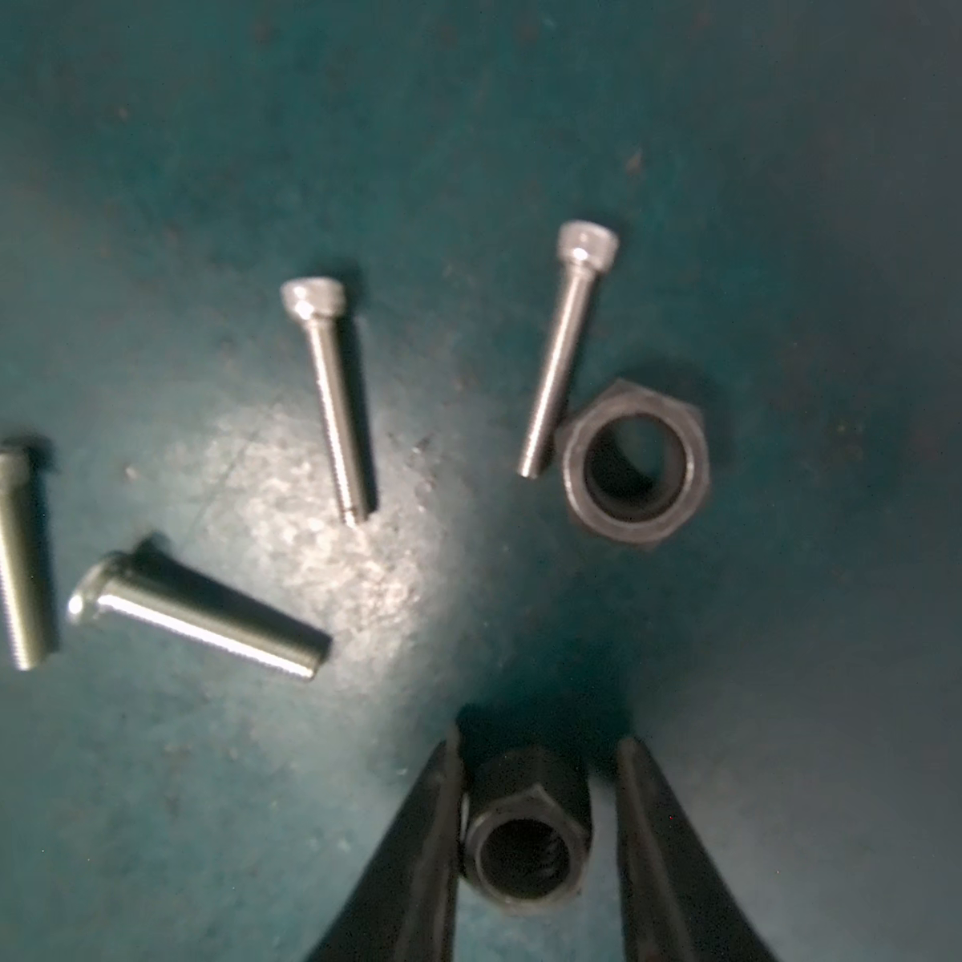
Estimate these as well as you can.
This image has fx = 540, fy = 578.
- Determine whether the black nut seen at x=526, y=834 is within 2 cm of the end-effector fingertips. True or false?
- True
